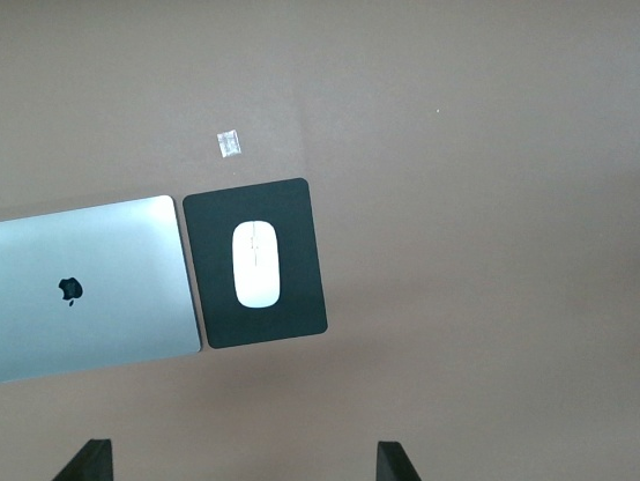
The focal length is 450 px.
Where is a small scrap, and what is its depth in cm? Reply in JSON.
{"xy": [230, 143], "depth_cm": 56.5}
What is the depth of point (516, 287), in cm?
59.9
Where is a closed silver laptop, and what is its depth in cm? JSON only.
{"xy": [74, 290], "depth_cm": 58.8}
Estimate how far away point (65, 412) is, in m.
0.626
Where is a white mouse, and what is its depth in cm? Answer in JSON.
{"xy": [255, 264], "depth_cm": 57.5}
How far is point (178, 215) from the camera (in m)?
0.579
